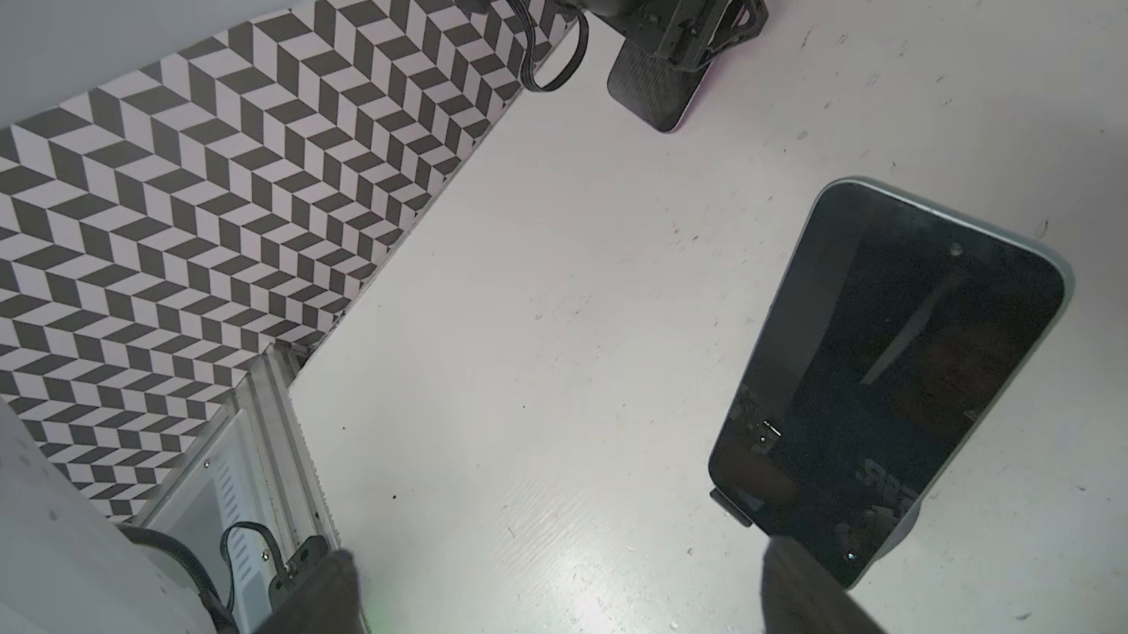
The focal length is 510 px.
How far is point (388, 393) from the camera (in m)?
0.452
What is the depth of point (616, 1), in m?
0.283
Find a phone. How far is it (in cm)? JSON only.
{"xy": [918, 304], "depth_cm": 16.2}
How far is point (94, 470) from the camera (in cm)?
53.6
